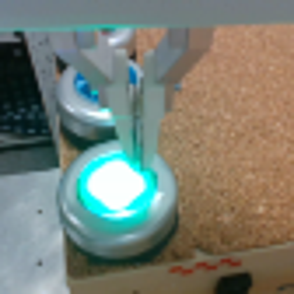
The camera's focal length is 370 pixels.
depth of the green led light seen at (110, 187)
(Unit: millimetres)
196
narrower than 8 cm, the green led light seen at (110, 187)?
Yes
